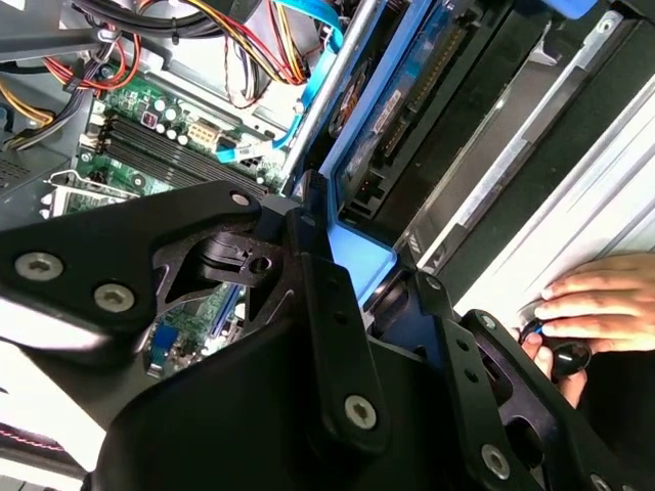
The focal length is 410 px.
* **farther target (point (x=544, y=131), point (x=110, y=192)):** Point (x=110, y=192).
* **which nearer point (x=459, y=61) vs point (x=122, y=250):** Point (x=122, y=250).
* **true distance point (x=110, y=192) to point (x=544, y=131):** 32.0 cm.
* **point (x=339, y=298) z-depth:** 8.8 cm.
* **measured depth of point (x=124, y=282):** 6.9 cm.
